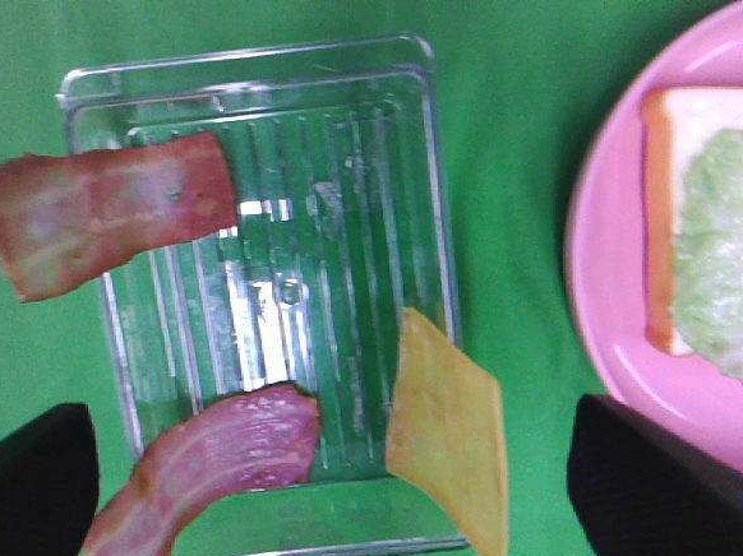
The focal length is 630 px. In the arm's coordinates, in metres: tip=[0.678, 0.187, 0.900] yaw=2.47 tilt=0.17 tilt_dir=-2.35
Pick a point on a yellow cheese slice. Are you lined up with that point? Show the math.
Yellow cheese slice: at (450, 446)
Where the gripper would land: (318, 276)
Gap right in the picture ≈ 0.054 m
Gap up in the picture ≈ -0.062 m
Picture right, in the arm's axes = (cos(yaw), sin(yaw)) = (cos(2.47), sin(2.47)) = (-0.783, 0.622)
Picture up, in the arm's axes = (-sin(yaw), cos(yaw)) = (-0.622, -0.783)
Move = gap right × picture right + gap up × picture up = 0.054 × (-0.783, 0.622) + (-0.062) × (-0.622, -0.783) = (-0.004, 0.082) m
Target = tip + move = (0.678, 0.187) + (-0.004, 0.082) = (0.674, 0.269) m
Length of the move = √((-0.004)² + 0.082²) = 0.082 m
Lined up (within 0.02 m)? 0.082 ≥ 0.02, so no
